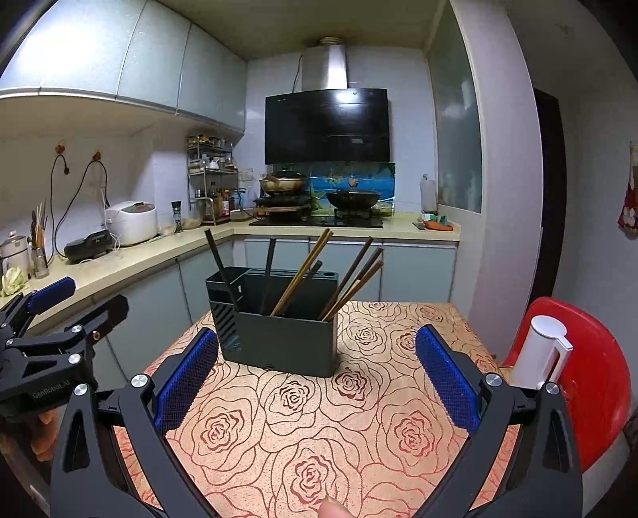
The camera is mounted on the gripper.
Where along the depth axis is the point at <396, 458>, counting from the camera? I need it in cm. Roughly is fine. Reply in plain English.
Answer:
Measured from the camera, the point at <396, 458> is 22 cm away.
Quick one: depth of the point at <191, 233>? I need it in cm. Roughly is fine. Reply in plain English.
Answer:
From where the picture was taken, the point at <191, 233> is about 119 cm away.
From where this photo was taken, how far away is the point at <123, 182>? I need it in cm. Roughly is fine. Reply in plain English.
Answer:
The z-distance from the camera to the point at <123, 182> is 109 cm.
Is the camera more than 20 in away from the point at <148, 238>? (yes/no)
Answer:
yes
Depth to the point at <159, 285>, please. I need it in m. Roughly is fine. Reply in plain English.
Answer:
The point at <159, 285> appears at a camera distance of 0.80 m.
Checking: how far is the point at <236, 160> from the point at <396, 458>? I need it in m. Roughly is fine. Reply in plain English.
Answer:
The segment joining the point at <236, 160> and the point at <396, 458> has a length of 1.98 m.
